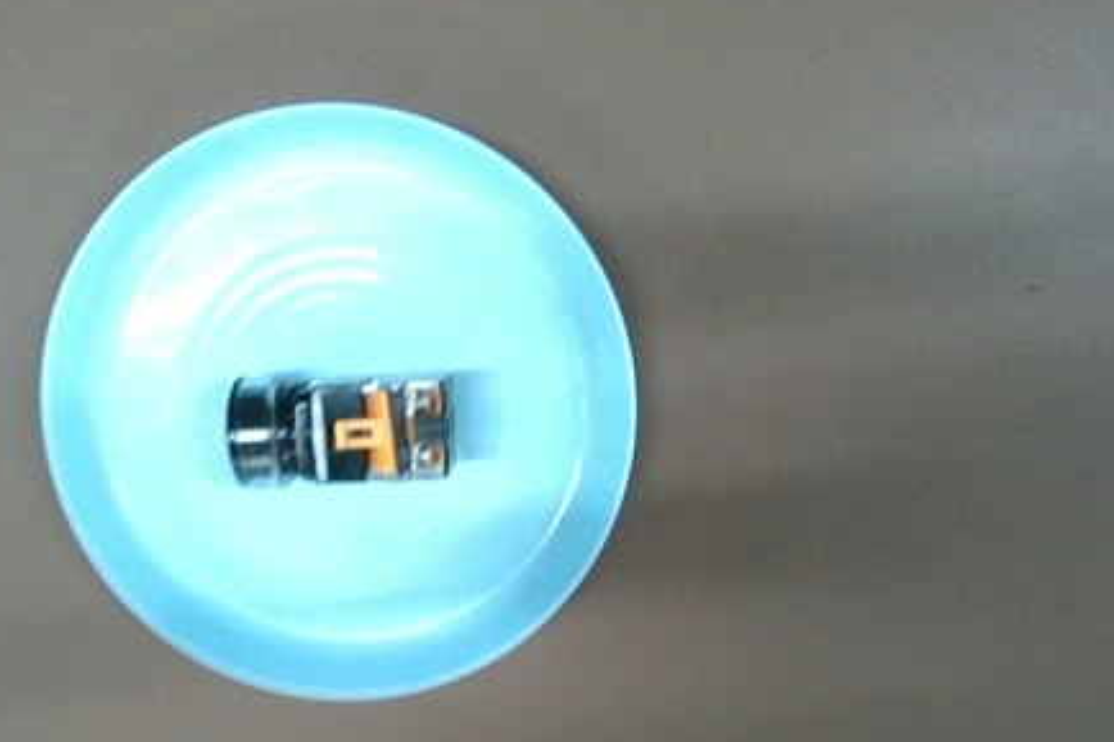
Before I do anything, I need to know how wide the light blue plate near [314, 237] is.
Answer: 7.3 in
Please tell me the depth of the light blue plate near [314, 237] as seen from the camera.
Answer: 12.2 in
